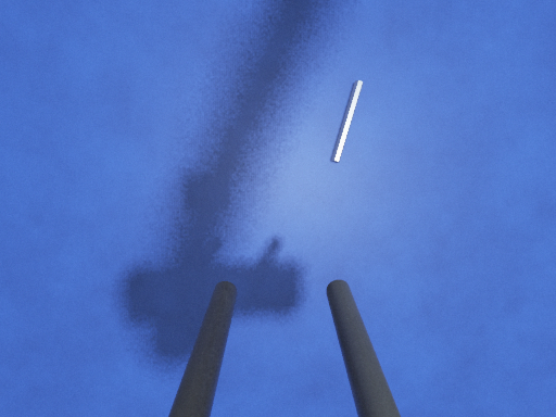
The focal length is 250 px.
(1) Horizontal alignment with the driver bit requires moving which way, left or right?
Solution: Right.
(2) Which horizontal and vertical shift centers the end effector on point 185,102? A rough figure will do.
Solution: Left 8 cm, up 8 cm.
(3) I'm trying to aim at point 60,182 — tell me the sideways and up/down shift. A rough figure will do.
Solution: Left 19 cm, up 2 cm.
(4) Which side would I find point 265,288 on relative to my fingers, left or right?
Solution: Left.
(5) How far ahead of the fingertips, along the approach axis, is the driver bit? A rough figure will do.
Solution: 14 cm.
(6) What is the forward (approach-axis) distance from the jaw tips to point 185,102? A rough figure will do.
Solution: 14 cm.
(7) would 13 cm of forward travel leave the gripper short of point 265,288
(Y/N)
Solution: N.
